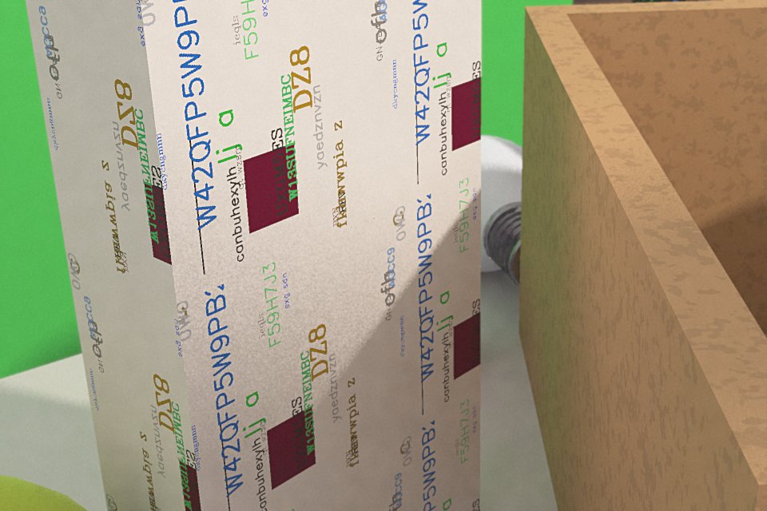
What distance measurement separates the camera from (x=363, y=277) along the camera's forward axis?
0.860 ft

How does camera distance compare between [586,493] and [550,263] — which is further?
[550,263]

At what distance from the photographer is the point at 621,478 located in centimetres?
23.2

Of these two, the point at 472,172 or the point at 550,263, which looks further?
the point at 550,263

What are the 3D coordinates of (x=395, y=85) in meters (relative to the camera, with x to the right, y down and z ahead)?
(0.003, -0.037, 0.253)

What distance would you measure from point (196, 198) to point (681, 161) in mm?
216

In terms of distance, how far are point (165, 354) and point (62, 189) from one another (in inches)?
1.61

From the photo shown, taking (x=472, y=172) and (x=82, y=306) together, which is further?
(x=472, y=172)

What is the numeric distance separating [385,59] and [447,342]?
79 mm

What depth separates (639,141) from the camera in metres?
0.256

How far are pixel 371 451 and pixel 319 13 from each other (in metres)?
0.108

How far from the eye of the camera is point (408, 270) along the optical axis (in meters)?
0.273

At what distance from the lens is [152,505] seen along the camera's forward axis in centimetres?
25.9

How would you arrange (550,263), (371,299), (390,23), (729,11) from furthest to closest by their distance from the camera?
(729,11) > (550,263) > (371,299) > (390,23)

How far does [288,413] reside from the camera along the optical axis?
0.839ft

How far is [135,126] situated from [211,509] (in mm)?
84

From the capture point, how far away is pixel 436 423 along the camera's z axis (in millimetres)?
299

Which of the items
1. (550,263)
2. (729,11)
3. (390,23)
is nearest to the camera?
(390,23)

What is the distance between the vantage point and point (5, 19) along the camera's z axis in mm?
642

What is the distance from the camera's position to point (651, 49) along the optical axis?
1.221 ft

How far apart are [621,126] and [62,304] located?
52.2cm

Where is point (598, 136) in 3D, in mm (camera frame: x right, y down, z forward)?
(48, -26, 260)

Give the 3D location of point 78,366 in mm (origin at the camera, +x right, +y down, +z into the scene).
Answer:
(-108, 40, 416)
